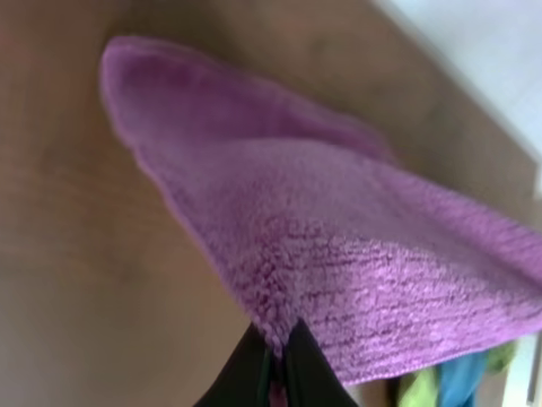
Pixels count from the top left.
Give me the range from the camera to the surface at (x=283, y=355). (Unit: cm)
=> 7.5 cm
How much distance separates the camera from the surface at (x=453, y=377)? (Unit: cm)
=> 50.6 cm
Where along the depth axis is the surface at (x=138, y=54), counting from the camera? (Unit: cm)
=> 25.8 cm
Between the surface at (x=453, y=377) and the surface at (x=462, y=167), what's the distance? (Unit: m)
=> 0.331 m
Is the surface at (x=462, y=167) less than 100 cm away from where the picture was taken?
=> yes
